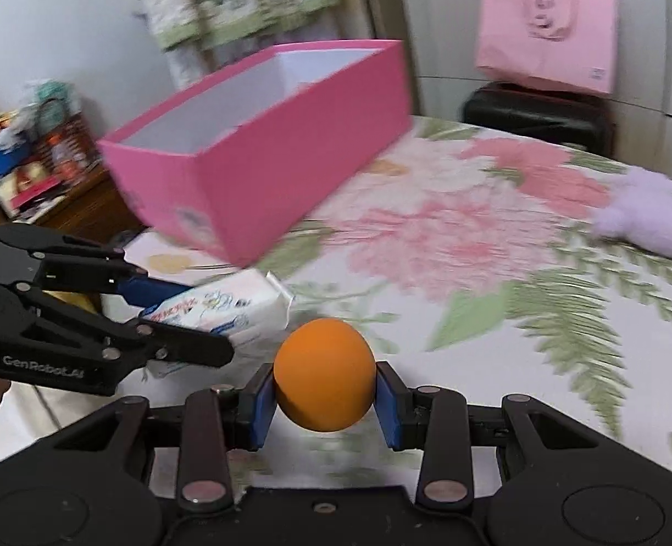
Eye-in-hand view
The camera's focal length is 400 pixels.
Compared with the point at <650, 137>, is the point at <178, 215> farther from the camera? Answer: No.
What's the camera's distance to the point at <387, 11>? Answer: I'd say 112.1cm.
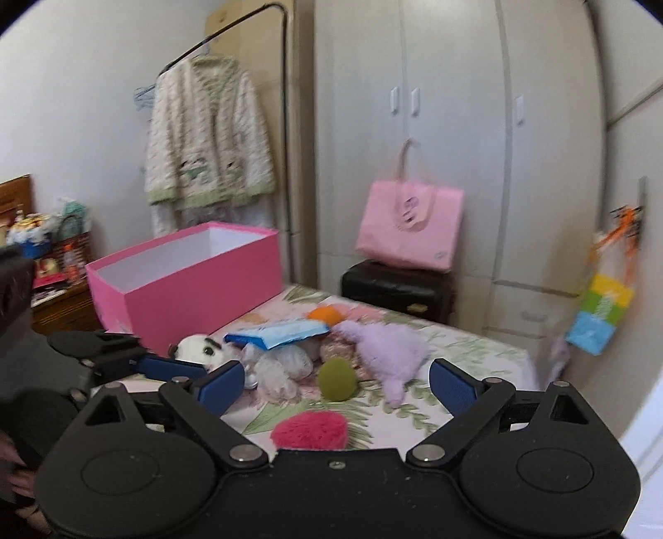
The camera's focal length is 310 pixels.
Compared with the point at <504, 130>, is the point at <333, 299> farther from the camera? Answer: No.
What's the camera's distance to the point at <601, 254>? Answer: I'd say 50.9cm.
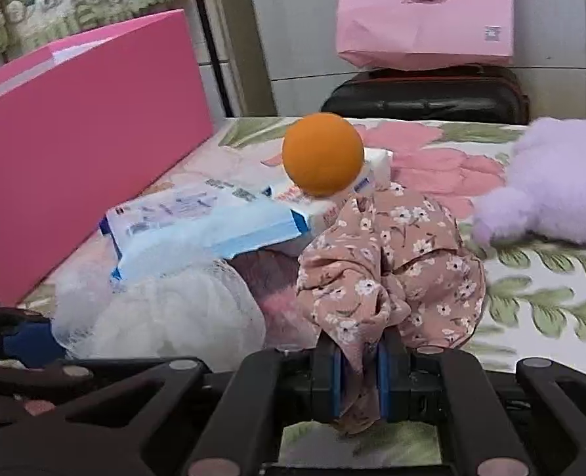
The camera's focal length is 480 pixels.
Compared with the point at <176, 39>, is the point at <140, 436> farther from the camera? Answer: No.
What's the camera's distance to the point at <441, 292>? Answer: I'd say 14.4cm.
